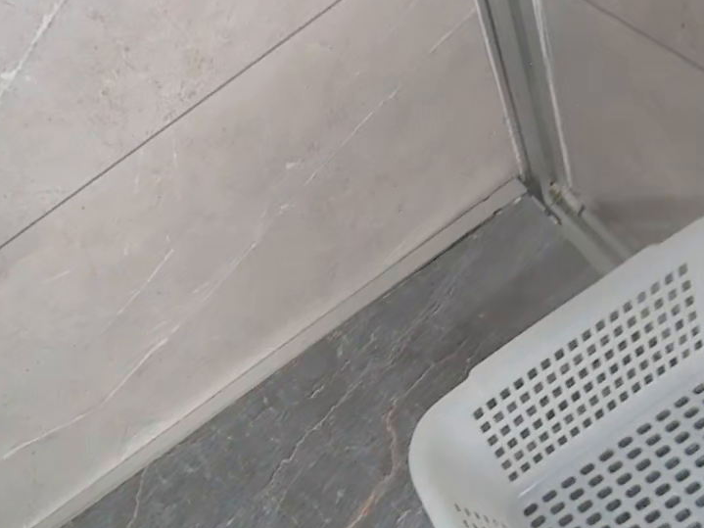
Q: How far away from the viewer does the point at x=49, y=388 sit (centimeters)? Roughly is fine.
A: Approximately 56 cm.
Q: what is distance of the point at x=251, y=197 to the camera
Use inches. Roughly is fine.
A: It's about 21 in away.
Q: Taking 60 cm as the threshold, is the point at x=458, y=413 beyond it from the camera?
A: No
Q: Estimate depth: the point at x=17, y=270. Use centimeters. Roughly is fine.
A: Estimated at 49 cm.
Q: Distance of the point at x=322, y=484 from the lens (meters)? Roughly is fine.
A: Close to 0.52 m.
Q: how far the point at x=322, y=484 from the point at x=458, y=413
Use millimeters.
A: I get 174 mm.
